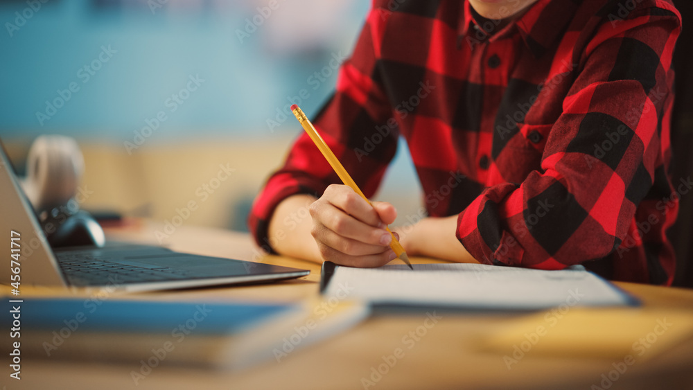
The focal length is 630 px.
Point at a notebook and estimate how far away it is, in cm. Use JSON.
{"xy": [472, 287], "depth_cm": 43.5}
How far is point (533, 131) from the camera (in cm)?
64.2
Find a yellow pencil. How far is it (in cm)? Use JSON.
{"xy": [342, 172], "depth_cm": 56.1}
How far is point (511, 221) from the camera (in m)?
0.554
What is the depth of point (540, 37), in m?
0.648
